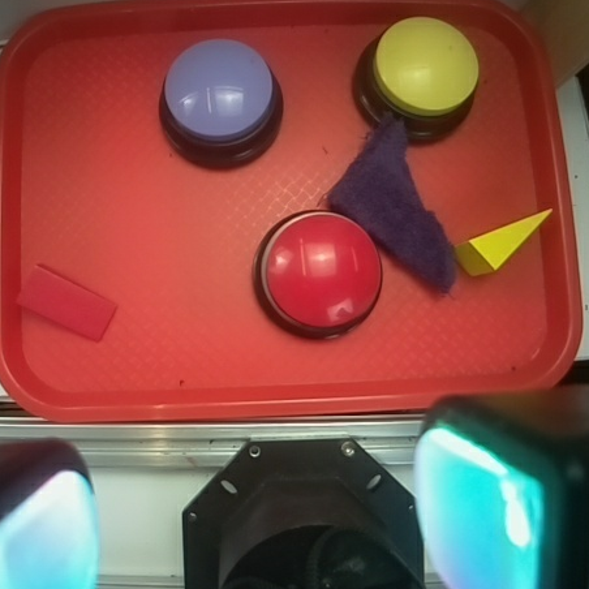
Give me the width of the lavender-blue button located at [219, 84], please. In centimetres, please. 7.2
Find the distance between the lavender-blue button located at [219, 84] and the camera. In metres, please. 0.279
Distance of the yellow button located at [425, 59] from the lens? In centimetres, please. 27.8
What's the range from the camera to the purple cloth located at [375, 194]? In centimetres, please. 29.2
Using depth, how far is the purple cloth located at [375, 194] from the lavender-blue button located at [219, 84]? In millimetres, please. 128
